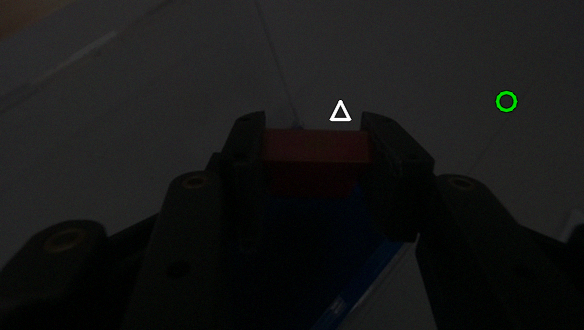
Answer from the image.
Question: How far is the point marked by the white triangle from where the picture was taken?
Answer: 19.1 cm

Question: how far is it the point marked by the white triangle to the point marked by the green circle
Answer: 11.0 cm

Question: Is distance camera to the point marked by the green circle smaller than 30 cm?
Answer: yes

